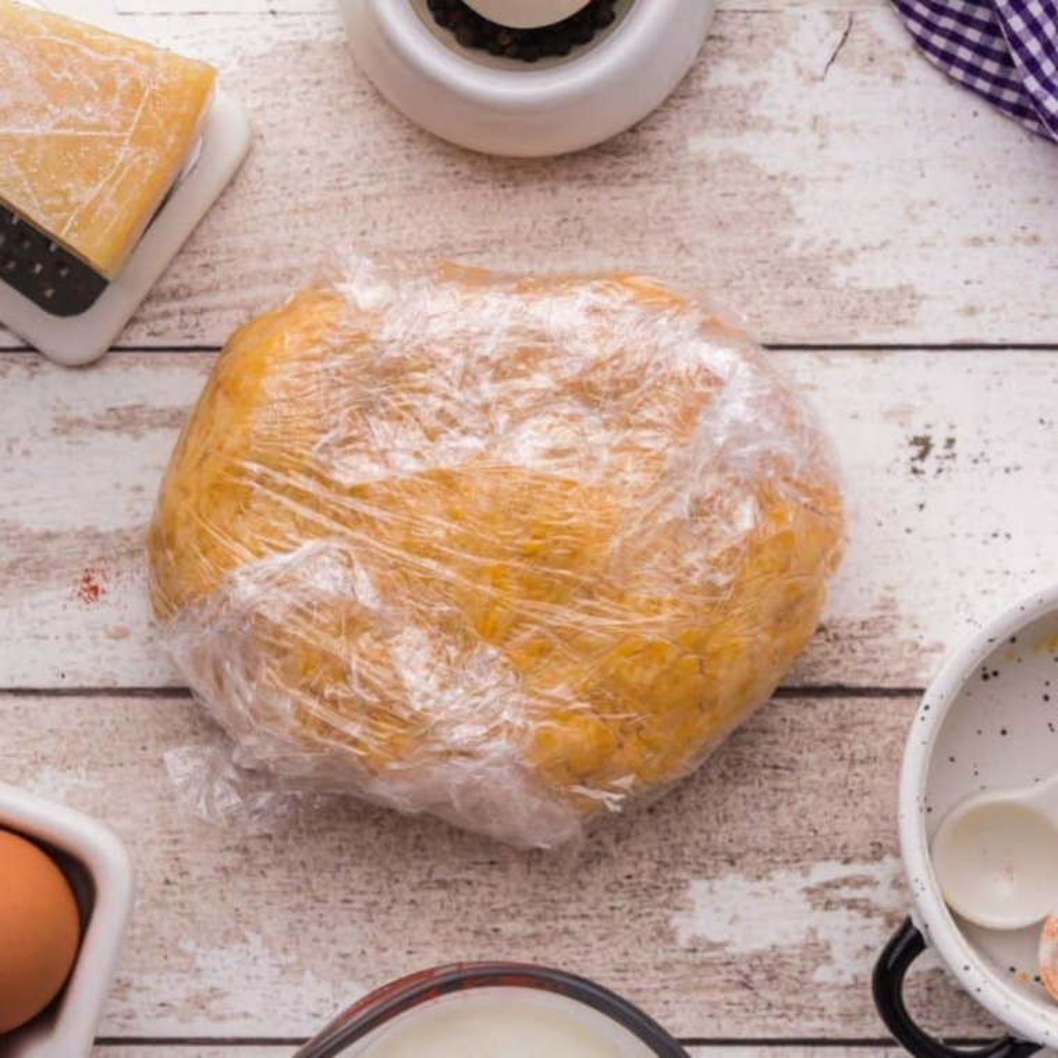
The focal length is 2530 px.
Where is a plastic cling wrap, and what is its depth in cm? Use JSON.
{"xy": [489, 540], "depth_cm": 66.0}
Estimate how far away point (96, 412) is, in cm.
71.7
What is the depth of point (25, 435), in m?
0.717
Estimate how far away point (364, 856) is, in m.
0.707
